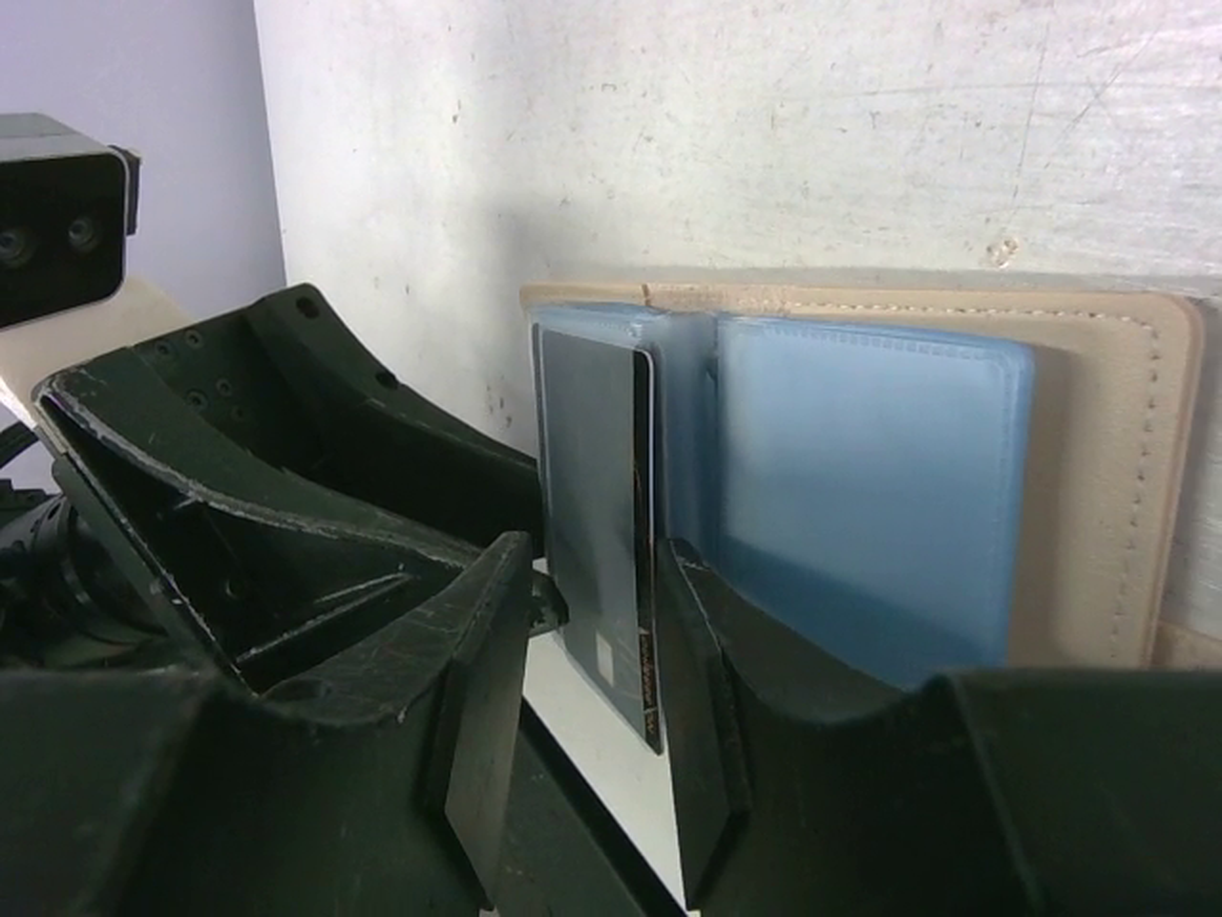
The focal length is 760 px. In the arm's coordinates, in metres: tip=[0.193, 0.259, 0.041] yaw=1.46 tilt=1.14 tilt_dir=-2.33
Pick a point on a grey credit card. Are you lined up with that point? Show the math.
Grey credit card: at (596, 386)
Spot straight below the gripper: (621, 543)
Offset right in the picture ≈ -0.009 m
Offset up in the picture ≈ 0.031 m
Picture right, in the arm's axes = (cos(yaw), sin(yaw)) = (cos(1.46), sin(1.46)) = (0.111, 0.994)
Picture up, in the arm's axes = (-sin(yaw), cos(yaw)) = (-0.994, 0.111)
Move = offset right × picture right + offset up × picture up = -0.009 × (0.111, 0.994) + 0.031 × (-0.994, 0.111) = (-0.032, -0.006) m
Goal = tip + move = (0.193, 0.259) + (-0.032, -0.006) = (0.161, 0.253) m
Length of the move = √((-0.032)² + (-0.006)²) = 0.033 m
Lined up (within 0.02 m)? 0.033 ≥ 0.02, so no
